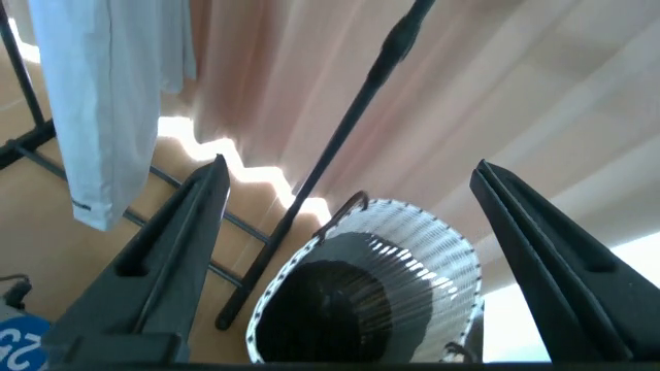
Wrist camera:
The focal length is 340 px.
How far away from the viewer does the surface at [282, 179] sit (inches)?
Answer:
45.8 inches
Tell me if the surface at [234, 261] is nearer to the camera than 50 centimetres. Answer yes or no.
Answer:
no
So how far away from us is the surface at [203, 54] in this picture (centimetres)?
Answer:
91.2 centimetres
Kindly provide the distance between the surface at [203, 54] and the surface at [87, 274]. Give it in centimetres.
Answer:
63.9 centimetres
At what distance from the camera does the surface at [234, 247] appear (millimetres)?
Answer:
992 millimetres
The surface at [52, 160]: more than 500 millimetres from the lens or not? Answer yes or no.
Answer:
yes
